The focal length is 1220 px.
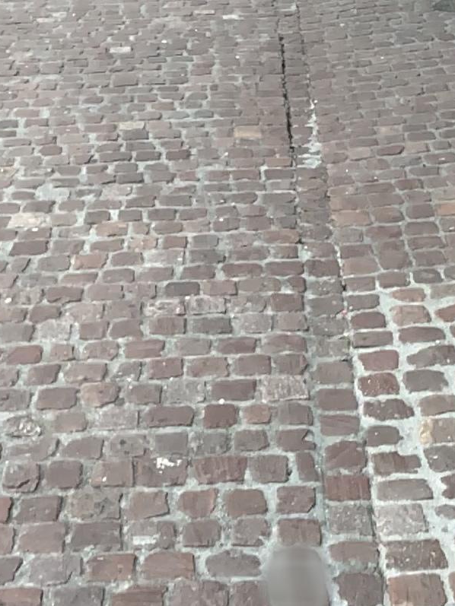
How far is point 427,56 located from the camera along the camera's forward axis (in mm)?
4960

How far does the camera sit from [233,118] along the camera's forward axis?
4.49 m

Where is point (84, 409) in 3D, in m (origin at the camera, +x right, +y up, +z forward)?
(-0.32, -0.24, 2.77)

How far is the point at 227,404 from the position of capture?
2.77m

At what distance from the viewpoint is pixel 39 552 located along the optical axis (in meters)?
2.32

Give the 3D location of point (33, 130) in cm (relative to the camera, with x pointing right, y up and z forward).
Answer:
(-72, 64, 449)

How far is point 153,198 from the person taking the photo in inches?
153

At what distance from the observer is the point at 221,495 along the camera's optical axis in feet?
8.09

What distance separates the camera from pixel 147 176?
4.06 metres

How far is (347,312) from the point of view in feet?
10.2

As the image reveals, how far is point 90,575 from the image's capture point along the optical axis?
2255 millimetres
